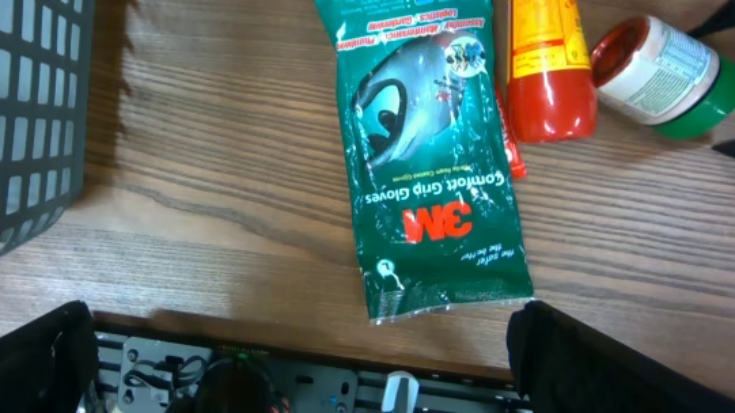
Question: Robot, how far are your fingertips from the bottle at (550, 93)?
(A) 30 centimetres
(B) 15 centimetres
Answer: A

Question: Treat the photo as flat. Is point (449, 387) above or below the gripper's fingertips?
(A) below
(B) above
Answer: A

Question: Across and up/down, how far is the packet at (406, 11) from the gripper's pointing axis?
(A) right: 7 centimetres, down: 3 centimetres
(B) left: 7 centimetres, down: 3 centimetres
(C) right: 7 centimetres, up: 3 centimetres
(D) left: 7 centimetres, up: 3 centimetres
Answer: C

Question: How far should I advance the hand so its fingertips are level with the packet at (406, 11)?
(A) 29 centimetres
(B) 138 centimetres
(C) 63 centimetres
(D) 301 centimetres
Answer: A

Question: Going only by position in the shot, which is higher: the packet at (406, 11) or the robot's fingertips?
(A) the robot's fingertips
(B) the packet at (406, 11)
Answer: B

